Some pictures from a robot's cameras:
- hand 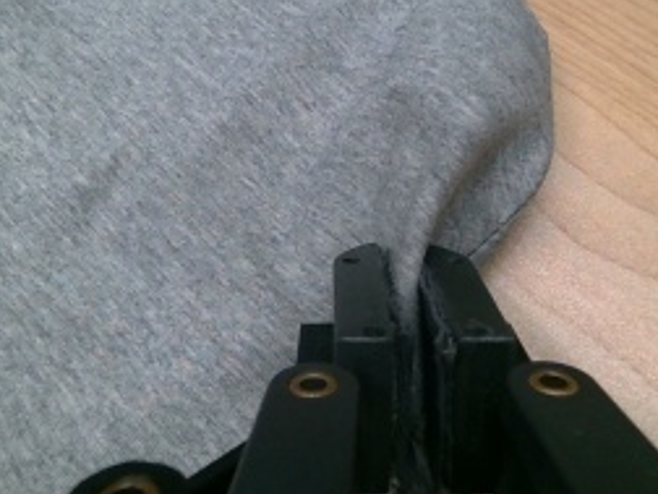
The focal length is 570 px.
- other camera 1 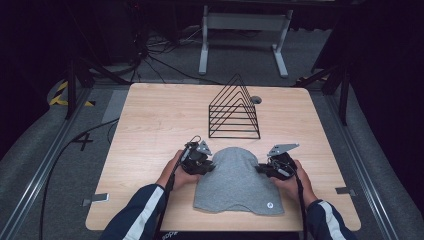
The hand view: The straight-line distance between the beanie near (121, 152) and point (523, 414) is 10 cm.
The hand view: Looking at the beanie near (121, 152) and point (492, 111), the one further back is the beanie near (121, 152).
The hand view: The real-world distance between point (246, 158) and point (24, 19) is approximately 9 cm.
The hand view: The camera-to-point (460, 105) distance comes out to 10 cm.
